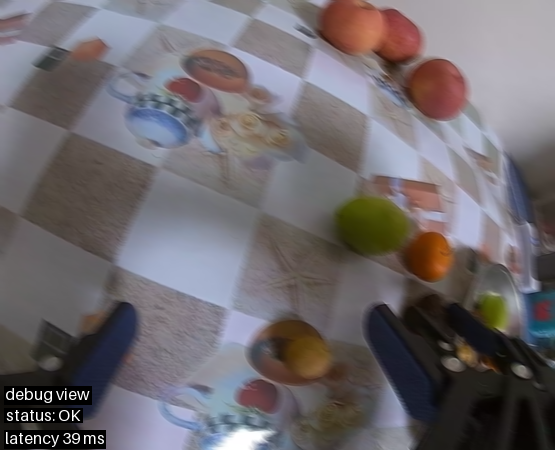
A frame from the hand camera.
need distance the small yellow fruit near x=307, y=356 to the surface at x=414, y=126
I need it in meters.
0.253
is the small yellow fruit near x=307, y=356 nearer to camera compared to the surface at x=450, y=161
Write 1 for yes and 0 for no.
1
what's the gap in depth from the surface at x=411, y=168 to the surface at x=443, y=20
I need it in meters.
0.053
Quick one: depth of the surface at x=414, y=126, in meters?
0.264
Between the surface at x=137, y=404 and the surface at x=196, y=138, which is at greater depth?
surface at x=196, y=138
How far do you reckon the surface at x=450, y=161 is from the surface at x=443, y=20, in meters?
0.243
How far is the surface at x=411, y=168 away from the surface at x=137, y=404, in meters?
0.273
